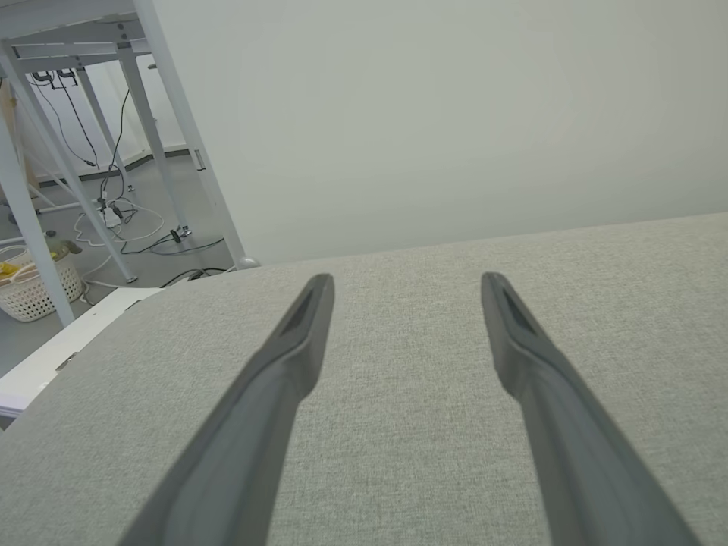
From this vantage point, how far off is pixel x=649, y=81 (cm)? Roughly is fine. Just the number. 49
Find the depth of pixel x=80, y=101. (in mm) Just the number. 2190
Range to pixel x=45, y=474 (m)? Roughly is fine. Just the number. 0.26
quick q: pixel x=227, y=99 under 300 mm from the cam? No.
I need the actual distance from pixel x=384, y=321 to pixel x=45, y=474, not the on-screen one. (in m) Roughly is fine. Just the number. 0.26
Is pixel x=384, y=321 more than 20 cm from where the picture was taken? Yes.
